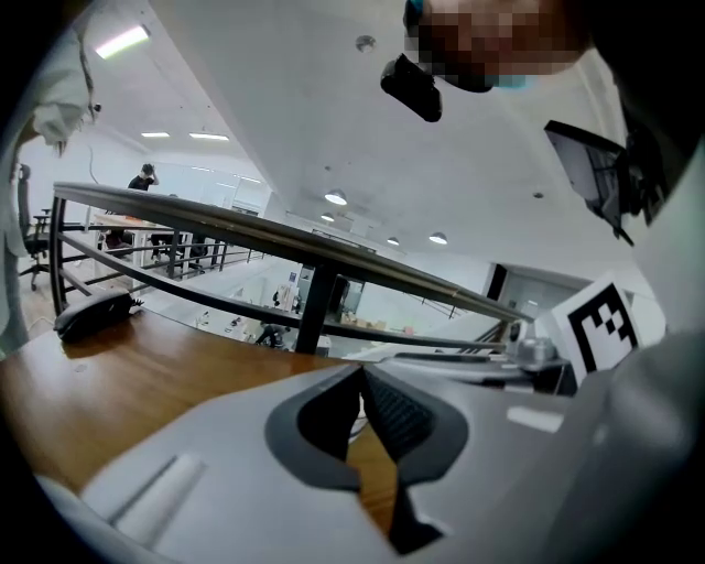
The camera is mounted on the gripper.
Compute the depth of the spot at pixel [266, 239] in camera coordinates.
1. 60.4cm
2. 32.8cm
2.
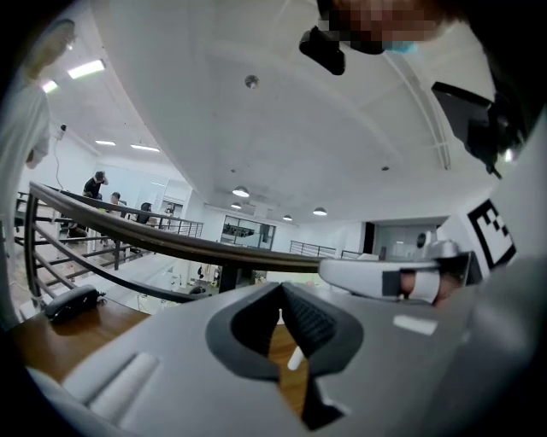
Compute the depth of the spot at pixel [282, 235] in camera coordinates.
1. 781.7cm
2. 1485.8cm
1.
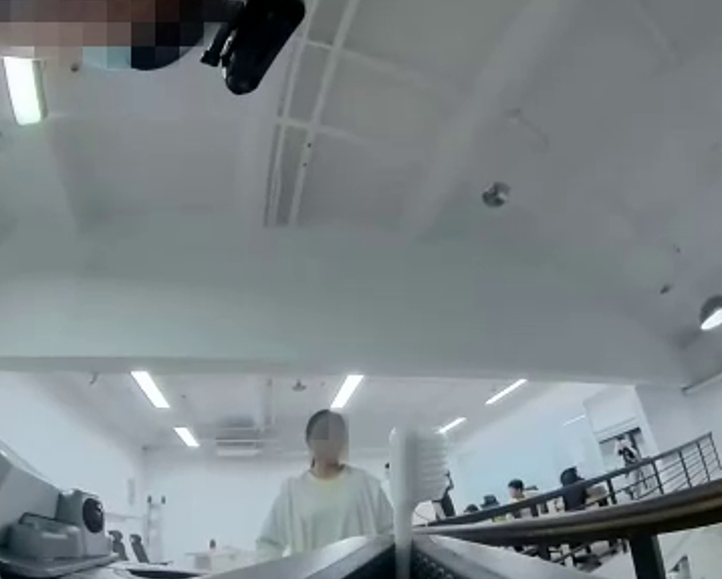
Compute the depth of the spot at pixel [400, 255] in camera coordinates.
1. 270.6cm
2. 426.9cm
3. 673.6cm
1.
